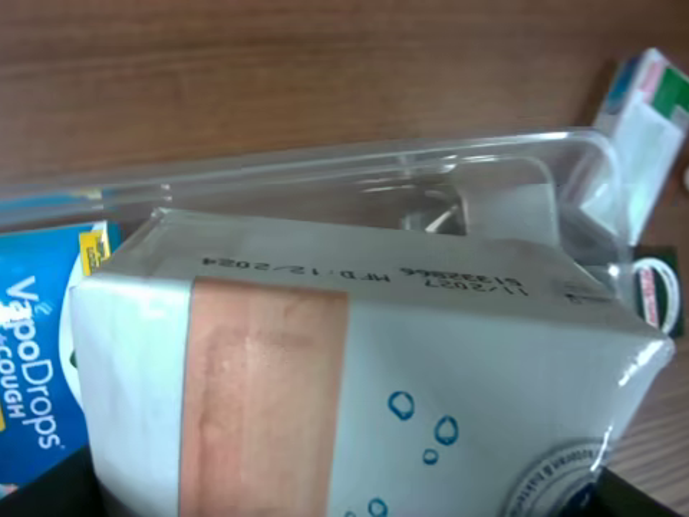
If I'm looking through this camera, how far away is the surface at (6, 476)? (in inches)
7 inches
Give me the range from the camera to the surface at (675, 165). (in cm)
34 centimetres
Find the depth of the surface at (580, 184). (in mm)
298 millimetres
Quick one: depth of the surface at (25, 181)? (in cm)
22 centimetres
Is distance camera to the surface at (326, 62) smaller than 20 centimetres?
No
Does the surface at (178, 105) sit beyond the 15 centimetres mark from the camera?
Yes
